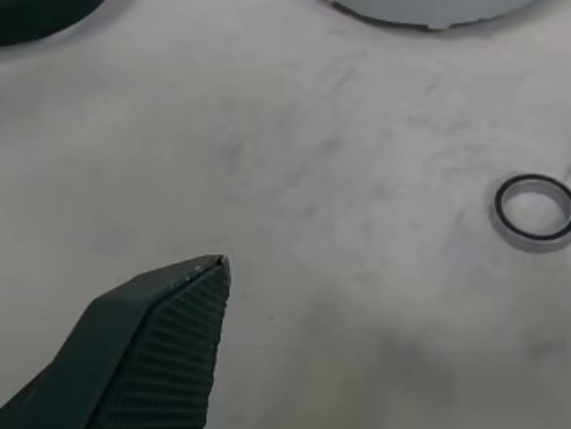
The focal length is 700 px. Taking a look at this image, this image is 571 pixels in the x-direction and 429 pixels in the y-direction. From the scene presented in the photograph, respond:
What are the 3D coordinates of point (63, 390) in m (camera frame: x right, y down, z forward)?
(-0.020, 0.016, 0.068)

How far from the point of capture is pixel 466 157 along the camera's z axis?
16.5 centimetres

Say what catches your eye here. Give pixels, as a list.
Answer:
- small metal ring (536, 209)

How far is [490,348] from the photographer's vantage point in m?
0.135

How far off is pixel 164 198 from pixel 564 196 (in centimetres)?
9.1

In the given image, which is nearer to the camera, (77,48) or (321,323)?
(321,323)

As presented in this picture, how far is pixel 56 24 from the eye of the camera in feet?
0.651

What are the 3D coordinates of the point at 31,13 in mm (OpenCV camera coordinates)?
(-65, -52, 192)

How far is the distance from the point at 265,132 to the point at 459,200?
1.99 inches

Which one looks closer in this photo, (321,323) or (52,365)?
(52,365)

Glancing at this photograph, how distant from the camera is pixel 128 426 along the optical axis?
0.229 feet

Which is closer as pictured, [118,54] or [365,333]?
[365,333]

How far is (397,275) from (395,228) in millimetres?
12

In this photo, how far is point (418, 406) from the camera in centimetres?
13.0

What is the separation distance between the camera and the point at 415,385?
5.22 inches

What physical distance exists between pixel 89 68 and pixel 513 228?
4.67 inches

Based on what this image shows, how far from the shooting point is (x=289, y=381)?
13.5 centimetres

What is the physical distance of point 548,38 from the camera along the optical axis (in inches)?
7.40
